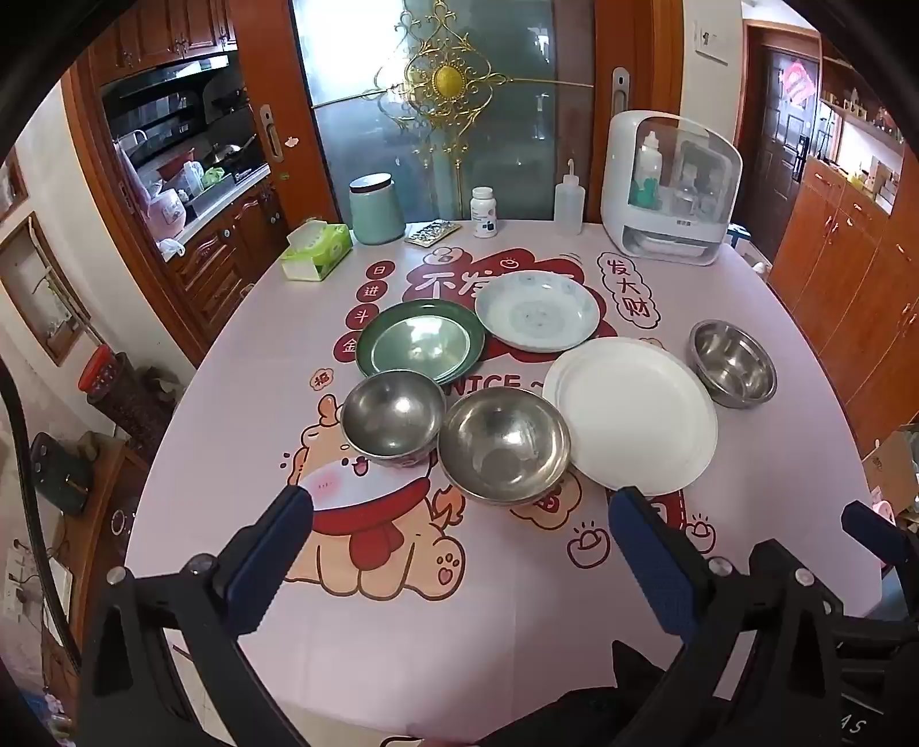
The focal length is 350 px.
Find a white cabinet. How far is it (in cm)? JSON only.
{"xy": [669, 187], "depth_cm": 49.3}
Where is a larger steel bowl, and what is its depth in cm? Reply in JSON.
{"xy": [504, 445], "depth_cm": 34.4}
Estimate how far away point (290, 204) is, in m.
0.727
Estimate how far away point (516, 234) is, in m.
0.673
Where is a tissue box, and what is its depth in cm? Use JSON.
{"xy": [317, 250], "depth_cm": 60.2}
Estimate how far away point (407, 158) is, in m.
0.656
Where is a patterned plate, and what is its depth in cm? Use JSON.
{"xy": [537, 311], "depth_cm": 50.7}
